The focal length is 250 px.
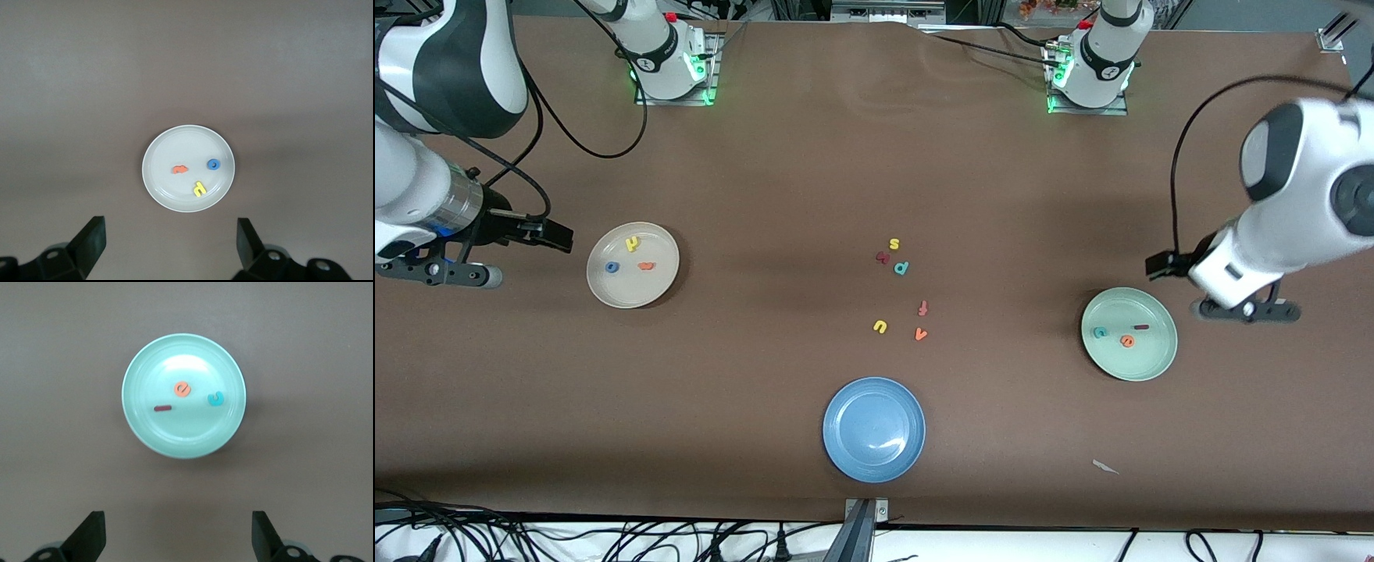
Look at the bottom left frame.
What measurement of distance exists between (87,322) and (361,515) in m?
0.580

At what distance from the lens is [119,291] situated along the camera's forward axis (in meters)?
0.392

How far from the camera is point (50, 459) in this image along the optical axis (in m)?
0.470

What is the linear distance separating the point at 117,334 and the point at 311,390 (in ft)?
1.077

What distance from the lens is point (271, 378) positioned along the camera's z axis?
0.397m

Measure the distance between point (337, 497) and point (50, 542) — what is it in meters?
0.563

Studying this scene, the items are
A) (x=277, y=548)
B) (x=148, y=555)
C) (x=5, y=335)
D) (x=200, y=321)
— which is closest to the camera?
(x=277, y=548)

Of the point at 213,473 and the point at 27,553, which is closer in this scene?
the point at 213,473

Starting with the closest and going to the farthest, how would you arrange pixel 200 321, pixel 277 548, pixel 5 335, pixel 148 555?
pixel 277 548 → pixel 200 321 → pixel 5 335 → pixel 148 555

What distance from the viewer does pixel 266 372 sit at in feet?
1.300

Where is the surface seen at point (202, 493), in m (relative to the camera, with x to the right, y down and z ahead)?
(0.030, 0.131, 0.454)

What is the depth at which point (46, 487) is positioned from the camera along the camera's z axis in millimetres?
483

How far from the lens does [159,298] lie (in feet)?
1.275

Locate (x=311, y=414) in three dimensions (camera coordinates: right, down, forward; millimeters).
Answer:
(207, -12, 403)

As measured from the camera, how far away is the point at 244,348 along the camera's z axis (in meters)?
0.392

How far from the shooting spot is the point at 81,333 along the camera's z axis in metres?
0.413

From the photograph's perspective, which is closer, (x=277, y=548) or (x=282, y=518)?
(x=277, y=548)

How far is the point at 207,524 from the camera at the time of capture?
0.466m

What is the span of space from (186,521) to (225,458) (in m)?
0.145

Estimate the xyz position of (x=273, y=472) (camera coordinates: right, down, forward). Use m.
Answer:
(0.154, 0.089, 0.431)

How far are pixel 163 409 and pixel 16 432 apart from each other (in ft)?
0.925

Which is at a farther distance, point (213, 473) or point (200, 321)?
point (213, 473)

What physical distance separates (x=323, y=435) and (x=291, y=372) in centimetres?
12.1
